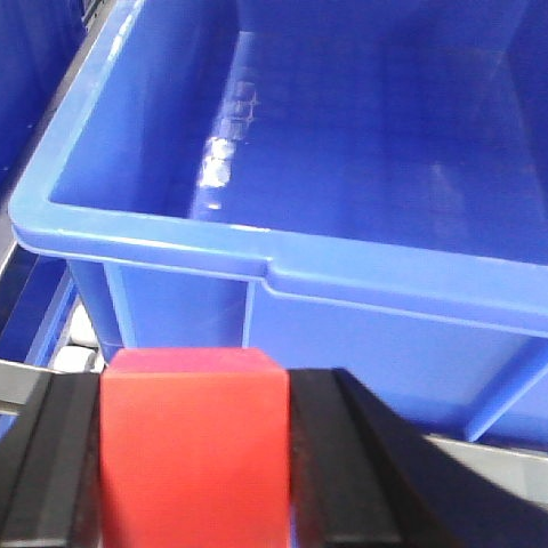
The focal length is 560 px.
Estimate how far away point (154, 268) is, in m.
0.24
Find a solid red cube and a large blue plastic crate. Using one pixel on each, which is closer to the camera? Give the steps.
Solid red cube: pixel (193, 422), depth ≈ 9.6 cm
Large blue plastic crate: pixel (316, 137), depth ≈ 52.9 cm
Compare the depths: 9.6 < 52.9
Closer to the camera: solid red cube
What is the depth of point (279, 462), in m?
0.10
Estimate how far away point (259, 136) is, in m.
0.53
